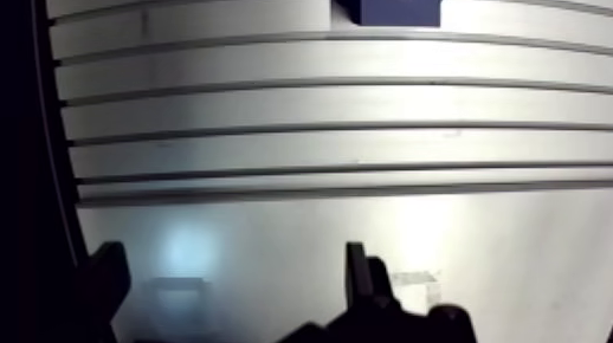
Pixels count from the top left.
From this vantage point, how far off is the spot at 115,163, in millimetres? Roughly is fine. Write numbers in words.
five hundred ten millimetres
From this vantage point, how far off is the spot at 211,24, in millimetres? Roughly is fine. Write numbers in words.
four hundred fifty-five millimetres
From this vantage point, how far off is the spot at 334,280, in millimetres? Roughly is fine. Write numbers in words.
five hundred fifty-seven millimetres
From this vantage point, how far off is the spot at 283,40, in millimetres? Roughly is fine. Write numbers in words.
four hundred sixty-six millimetres
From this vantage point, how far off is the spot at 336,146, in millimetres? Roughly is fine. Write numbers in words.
five hundred five millimetres
